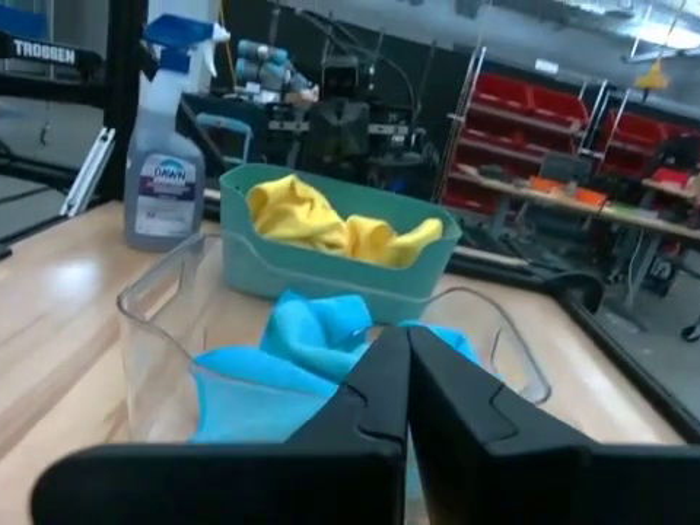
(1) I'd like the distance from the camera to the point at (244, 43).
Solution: 252.5 cm
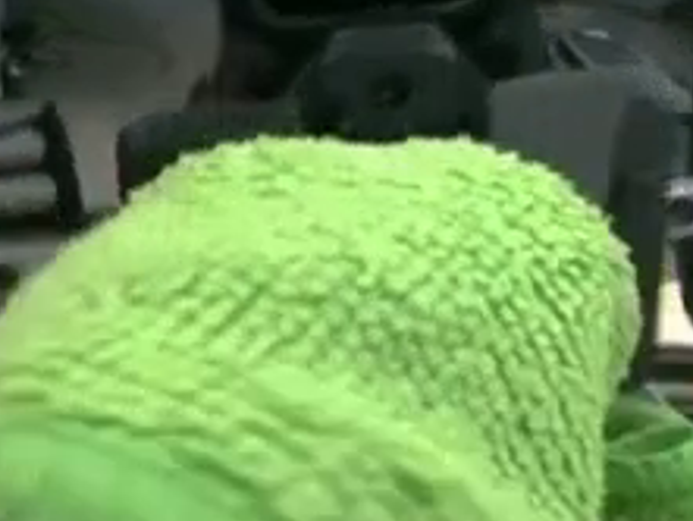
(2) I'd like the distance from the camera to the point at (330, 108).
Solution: 17.2 cm
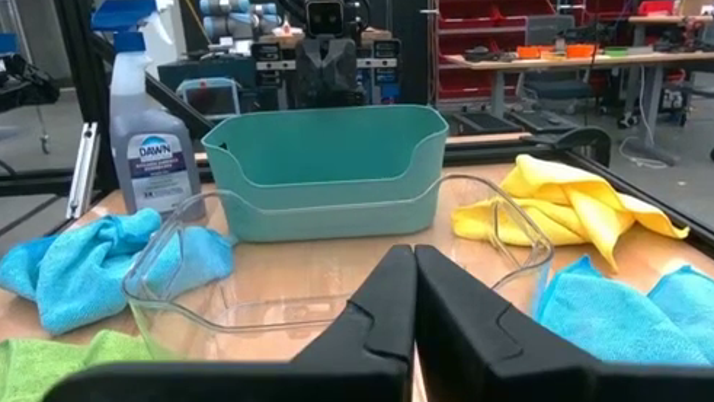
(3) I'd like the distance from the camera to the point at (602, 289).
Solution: 35.2 cm
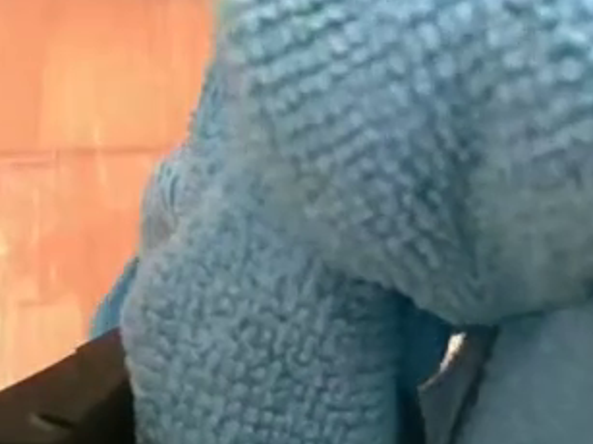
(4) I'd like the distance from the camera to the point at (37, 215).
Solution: 22.3 cm
